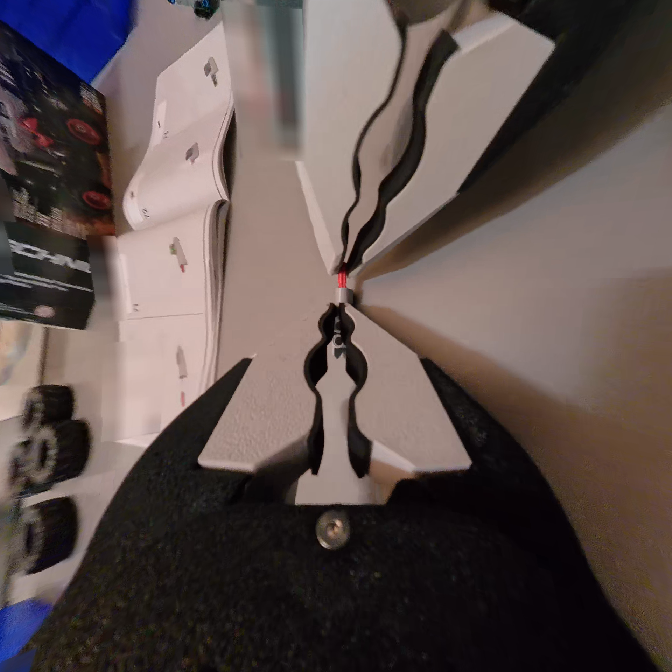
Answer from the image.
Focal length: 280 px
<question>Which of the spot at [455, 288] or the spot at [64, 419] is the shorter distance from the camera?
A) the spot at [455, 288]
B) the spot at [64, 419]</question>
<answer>A</answer>
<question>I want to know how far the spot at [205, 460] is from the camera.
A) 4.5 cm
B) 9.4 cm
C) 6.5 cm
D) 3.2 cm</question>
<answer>C</answer>
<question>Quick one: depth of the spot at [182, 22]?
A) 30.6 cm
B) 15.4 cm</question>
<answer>A</answer>
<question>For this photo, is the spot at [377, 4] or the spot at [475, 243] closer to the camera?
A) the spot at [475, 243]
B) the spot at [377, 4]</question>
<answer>B</answer>
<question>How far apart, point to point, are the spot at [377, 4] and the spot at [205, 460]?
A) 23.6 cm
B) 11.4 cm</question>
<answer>B</answer>
